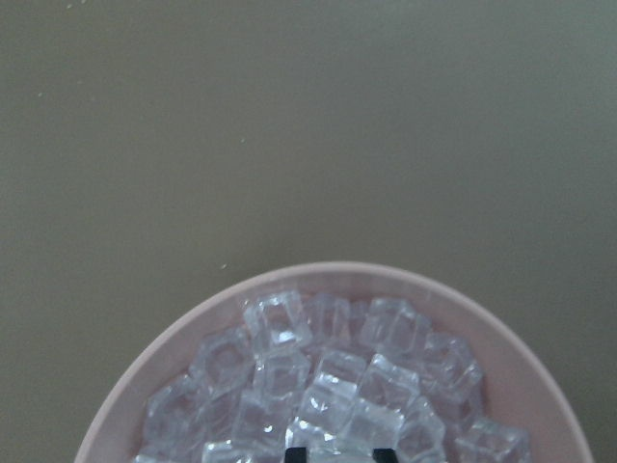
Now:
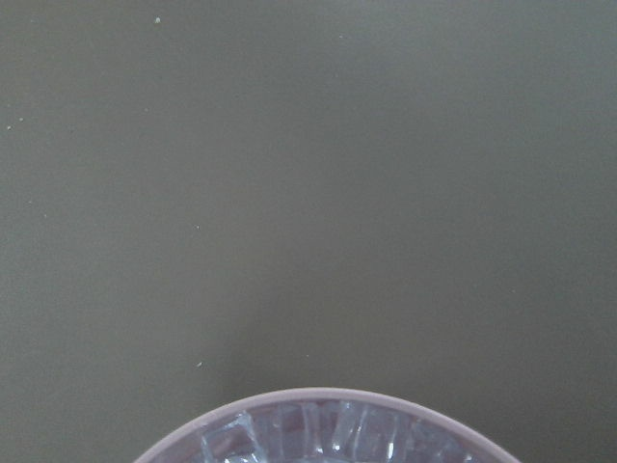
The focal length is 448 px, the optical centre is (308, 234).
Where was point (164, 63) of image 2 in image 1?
out of view
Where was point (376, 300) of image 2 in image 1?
[397, 229]
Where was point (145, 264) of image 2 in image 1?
[187, 156]
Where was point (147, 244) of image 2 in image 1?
[192, 138]
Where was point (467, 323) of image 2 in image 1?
[472, 263]
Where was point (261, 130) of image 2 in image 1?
[319, 58]
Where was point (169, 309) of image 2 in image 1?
[204, 200]
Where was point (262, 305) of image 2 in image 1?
[294, 214]
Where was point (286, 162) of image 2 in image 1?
[337, 92]
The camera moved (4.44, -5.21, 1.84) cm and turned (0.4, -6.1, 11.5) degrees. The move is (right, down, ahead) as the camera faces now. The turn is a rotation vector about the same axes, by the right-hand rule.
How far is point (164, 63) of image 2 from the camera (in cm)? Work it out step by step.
Same point in image 1: out of view, so can't triangulate
Depth by eye ≈ 29.4 cm
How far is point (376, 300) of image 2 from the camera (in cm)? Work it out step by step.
Same point in image 1: (397, 229)
Lens distortion: small
Without the rotation = (397, 229) rotated by (-0.4, 6.1, -11.5) degrees = (445, 209)
Parallax in y = 209 − 300 = -91 px
Pixels from centre = 209 − 234 = -25 px
Depth = (focal length × move down − pixels from centre × move ahead) / parallax = (448 × (-5.21) − (-25) × 1.84) / (-91) = (-2334.08 − (-46)) / (-91) = -2288.08 / (-91) = 25.1 cm
